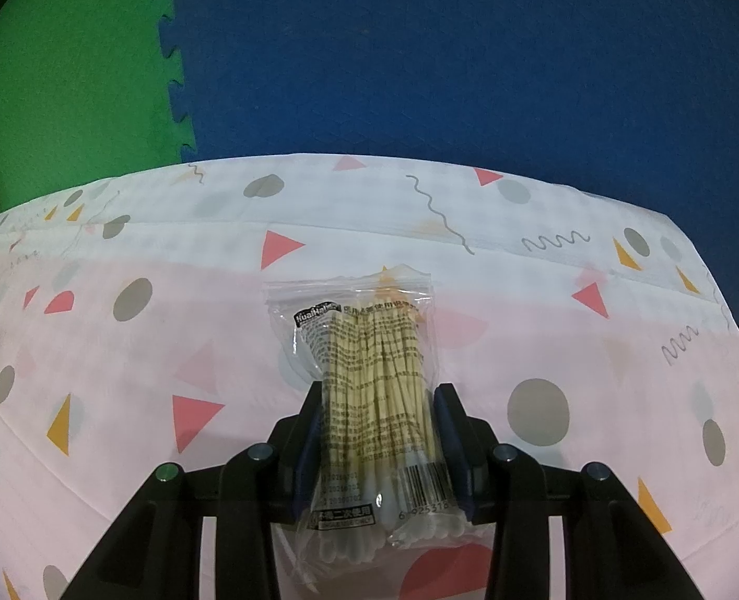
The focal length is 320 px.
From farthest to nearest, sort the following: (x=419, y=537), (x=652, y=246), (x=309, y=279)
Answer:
(x=652, y=246) > (x=309, y=279) > (x=419, y=537)

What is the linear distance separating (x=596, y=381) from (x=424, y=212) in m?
0.144

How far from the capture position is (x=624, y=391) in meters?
0.119

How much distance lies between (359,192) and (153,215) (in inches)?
6.47

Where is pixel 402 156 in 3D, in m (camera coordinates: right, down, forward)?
(0.028, -0.122, 0.253)

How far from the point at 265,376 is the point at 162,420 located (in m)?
0.053

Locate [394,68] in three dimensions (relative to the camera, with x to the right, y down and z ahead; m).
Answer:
(0.017, -0.178, 0.199)

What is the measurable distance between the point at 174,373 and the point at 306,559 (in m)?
0.097

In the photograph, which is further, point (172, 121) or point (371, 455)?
point (172, 121)

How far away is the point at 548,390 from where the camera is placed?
0.123 metres

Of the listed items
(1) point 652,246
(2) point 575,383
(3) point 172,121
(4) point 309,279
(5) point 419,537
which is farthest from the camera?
(3) point 172,121

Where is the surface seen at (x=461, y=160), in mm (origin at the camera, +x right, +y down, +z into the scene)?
(78, -119, 247)

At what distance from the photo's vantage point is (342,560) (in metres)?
0.079

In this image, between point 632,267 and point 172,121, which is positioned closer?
point 632,267

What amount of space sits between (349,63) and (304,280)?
0.585 feet

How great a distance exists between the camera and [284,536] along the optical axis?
8.5cm

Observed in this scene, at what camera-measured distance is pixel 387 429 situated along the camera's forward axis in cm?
9.7

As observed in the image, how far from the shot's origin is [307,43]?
0.618ft

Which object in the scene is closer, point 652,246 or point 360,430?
point 360,430

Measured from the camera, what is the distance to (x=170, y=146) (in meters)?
0.263

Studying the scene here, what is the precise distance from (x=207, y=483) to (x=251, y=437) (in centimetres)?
4.4

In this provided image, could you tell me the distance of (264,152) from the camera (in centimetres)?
26.3

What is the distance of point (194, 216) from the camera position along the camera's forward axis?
0.200 m
